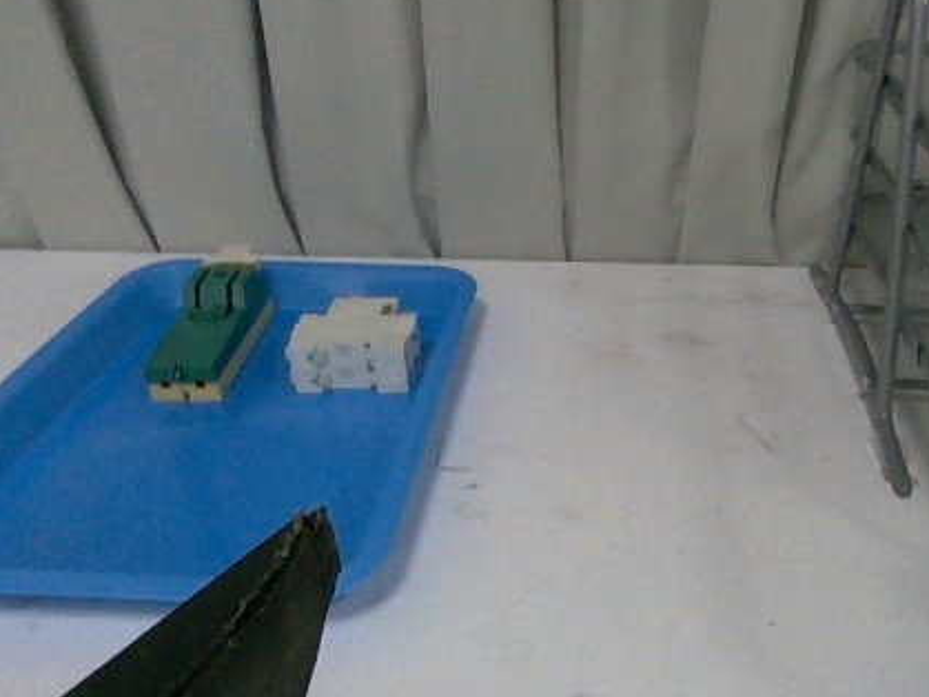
Would a 10 centimetres slot accommodate the green flat component at pixel (209, 336) widthwise? Write 1 for yes and 0 for no.
Answer: 1
The rack at pixel (901, 236) from the green flat component at pixel (209, 336), distance? Round it. Spell it out.
Answer: forty-five centimetres
